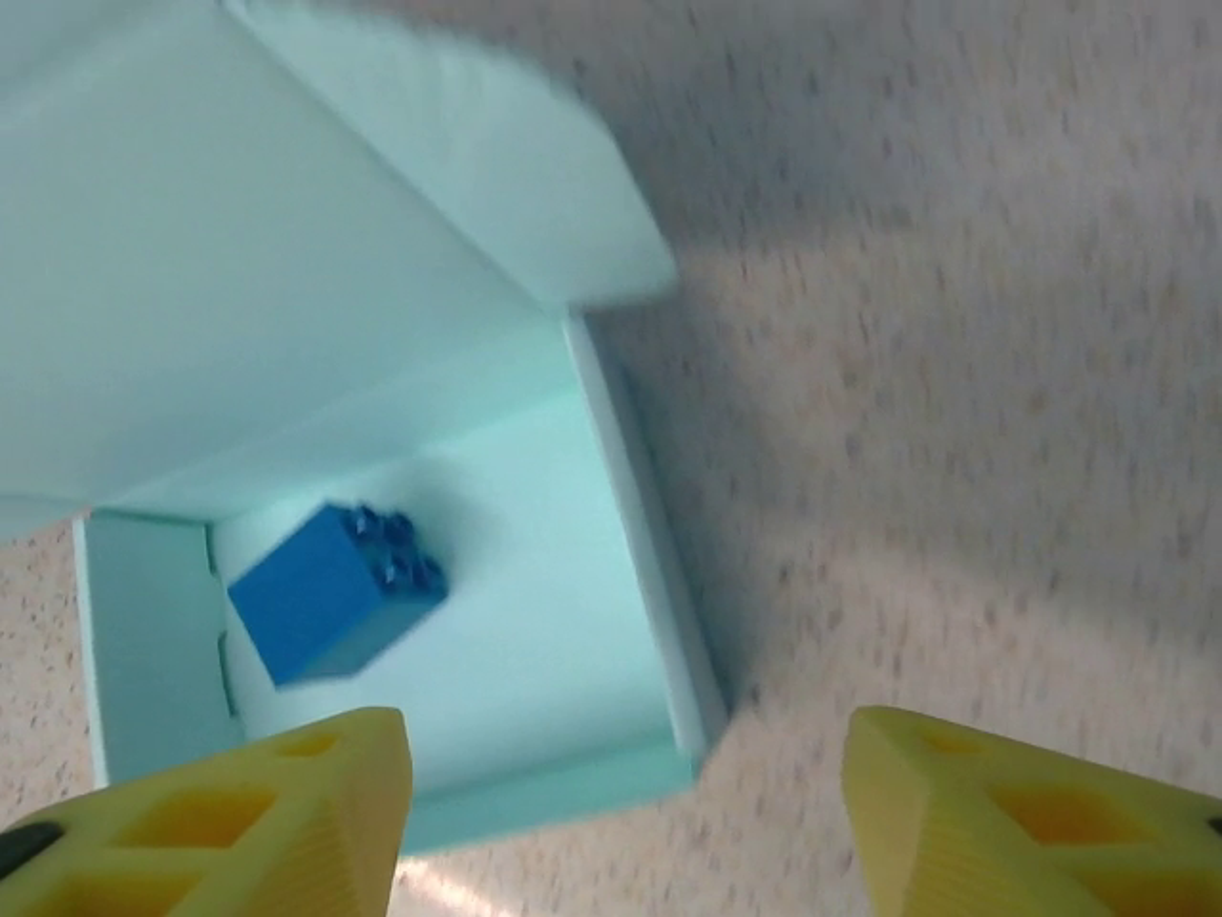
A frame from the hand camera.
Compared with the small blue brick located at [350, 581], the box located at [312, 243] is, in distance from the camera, closer.
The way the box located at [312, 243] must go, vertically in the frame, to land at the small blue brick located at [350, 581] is down.
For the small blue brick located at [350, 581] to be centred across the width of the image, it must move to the right.
